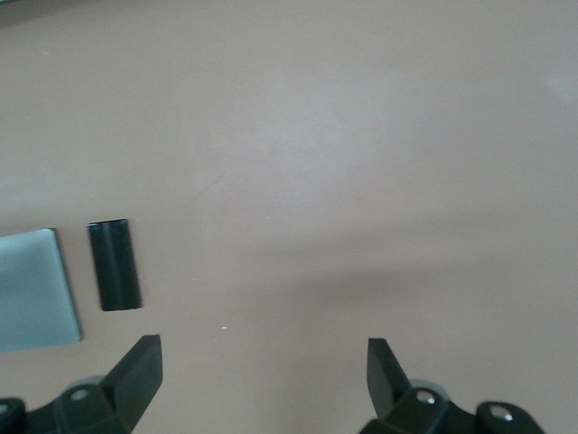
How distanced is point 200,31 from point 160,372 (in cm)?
54.1

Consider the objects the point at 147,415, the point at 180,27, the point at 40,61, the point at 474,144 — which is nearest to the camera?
the point at 474,144

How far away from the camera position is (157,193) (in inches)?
23.08

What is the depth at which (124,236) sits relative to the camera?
1.966 ft

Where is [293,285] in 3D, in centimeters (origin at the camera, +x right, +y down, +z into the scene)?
(0.3, 11.0, 57.5)

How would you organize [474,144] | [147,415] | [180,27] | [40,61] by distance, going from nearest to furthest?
[474,144]
[180,27]
[40,61]
[147,415]

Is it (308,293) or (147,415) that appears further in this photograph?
(147,415)

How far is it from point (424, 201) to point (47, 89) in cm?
65.2

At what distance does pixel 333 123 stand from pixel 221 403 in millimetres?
518

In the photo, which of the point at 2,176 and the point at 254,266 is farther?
the point at 2,176

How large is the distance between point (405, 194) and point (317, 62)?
0.24 metres

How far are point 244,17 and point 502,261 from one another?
21.49 inches

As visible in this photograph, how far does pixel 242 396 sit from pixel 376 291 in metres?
0.30

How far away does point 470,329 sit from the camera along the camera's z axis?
1.797 ft

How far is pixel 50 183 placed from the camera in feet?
2.00

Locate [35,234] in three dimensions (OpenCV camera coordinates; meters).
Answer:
(-0.458, 0.029, 0.619)

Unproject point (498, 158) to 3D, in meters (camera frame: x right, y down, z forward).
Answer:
(0.306, -0.088, 0.514)

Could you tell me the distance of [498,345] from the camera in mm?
545

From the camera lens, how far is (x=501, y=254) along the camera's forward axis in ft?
1.74

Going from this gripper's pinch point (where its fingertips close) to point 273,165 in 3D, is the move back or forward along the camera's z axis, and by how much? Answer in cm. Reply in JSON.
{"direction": "forward", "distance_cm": 39.3}

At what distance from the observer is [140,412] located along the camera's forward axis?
128 mm

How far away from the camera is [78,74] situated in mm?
581

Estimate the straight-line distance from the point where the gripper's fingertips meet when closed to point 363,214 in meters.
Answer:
0.41

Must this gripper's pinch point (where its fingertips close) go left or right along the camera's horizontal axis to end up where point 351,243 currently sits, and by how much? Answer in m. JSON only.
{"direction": "right", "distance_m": 0.107}

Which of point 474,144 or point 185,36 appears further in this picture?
point 185,36

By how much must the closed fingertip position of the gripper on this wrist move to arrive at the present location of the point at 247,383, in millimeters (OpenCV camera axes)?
(-66, 229, 443)

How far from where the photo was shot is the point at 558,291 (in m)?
0.53
